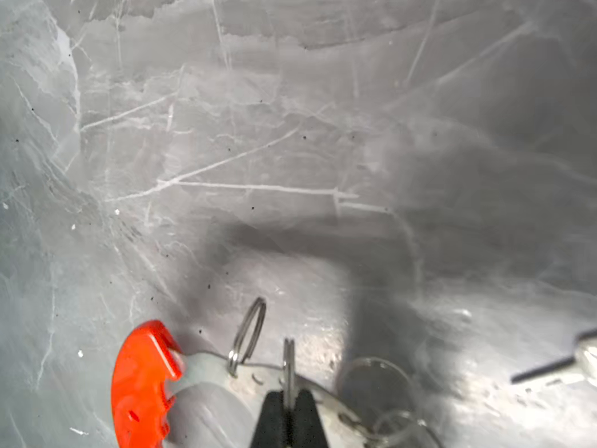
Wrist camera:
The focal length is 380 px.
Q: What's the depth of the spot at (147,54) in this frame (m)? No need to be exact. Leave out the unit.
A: 0.17
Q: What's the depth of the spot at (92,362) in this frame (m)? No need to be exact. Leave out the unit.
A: 0.23
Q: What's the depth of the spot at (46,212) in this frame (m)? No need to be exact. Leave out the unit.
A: 0.23
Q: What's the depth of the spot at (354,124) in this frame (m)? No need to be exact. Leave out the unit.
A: 0.14
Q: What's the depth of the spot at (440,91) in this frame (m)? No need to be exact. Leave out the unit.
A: 0.12
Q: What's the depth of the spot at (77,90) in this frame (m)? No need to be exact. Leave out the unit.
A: 0.20
